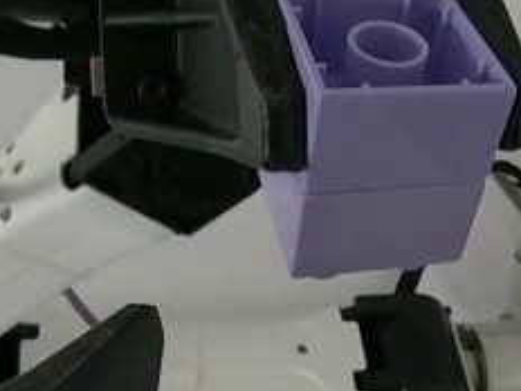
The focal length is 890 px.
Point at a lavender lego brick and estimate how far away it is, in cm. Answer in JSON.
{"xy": [382, 228], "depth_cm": 14.7}
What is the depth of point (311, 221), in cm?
14.2
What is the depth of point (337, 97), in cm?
12.6
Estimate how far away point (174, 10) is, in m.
0.185
